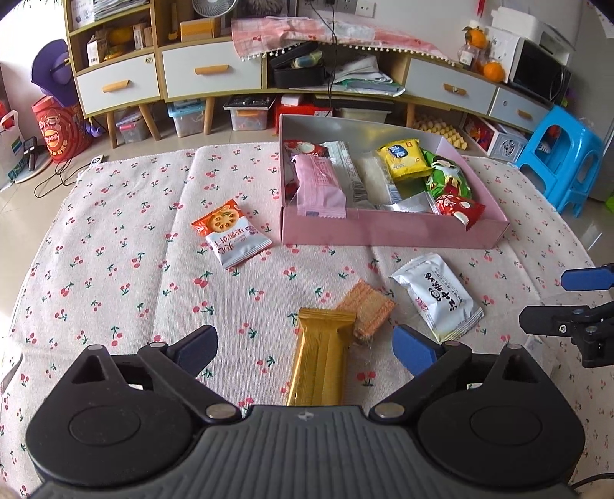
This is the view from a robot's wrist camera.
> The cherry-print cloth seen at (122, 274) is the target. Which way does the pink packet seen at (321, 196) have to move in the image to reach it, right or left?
left
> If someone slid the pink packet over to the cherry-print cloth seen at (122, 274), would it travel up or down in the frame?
down
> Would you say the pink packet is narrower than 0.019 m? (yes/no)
no
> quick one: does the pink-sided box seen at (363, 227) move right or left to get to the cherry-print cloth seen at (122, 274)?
left
